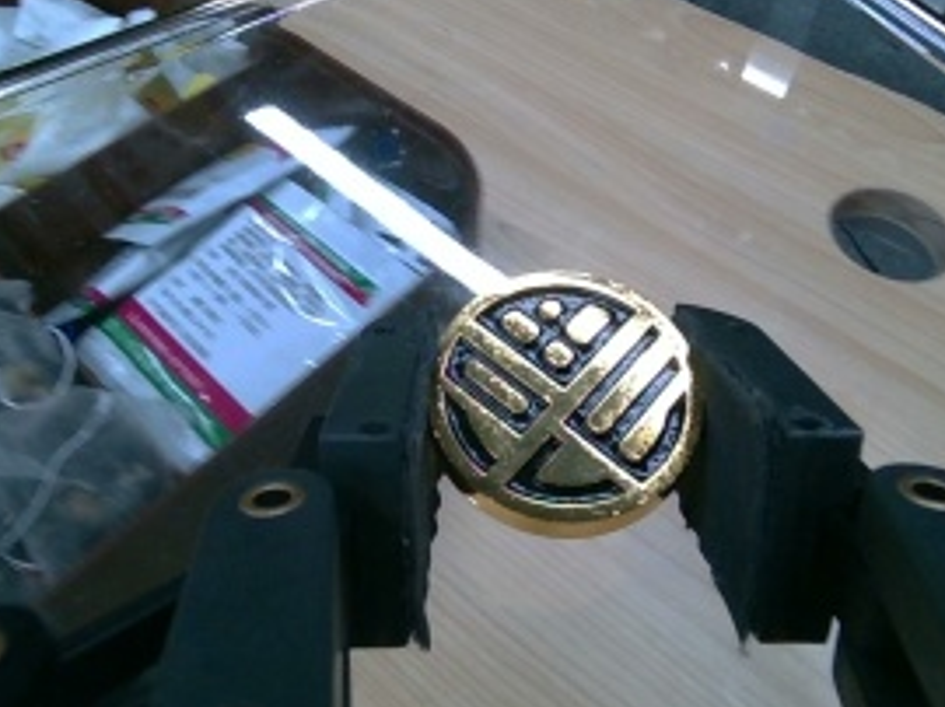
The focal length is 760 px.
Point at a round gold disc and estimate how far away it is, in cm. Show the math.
Pixel: (565, 393)
Edges: (567, 274), (567, 533)
Apparent size = 533 − 274 = 259 px
True size ≈ 3.0 cm
Depth = focal length × true size / apparent size = 760 × 3.0 / 259 = 8.8 cm
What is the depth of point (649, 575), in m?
0.228
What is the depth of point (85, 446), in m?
0.192
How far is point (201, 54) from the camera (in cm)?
29.6
